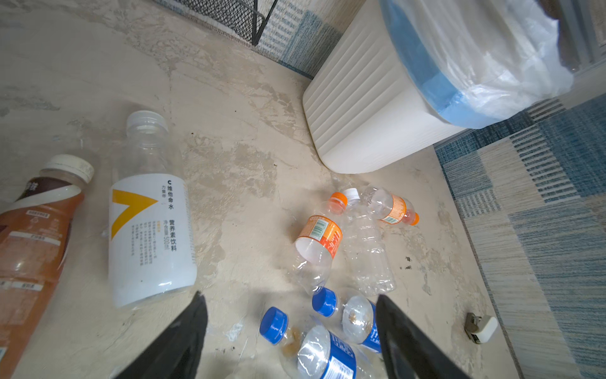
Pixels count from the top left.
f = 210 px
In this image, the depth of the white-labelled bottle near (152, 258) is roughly 16.9 cm.
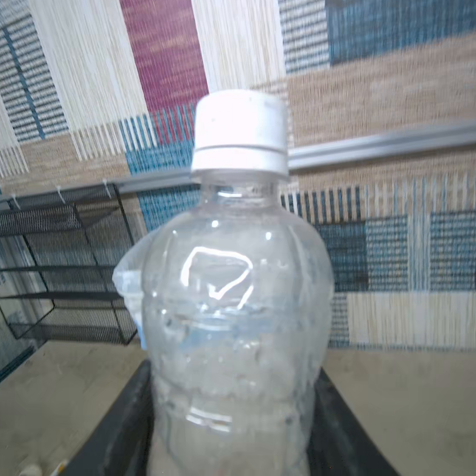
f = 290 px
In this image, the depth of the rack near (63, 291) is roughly 77.8 cm.
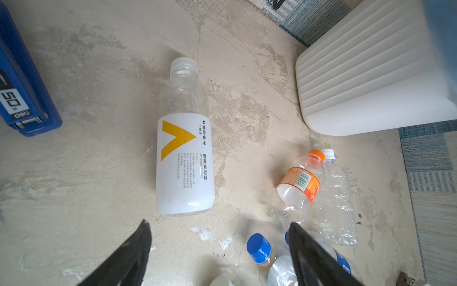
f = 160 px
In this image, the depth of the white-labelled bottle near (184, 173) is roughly 16.1 cm.
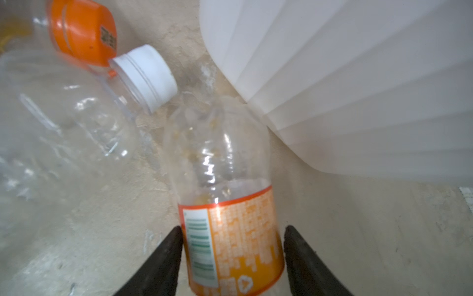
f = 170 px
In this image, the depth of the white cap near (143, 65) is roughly 8.8 cm.
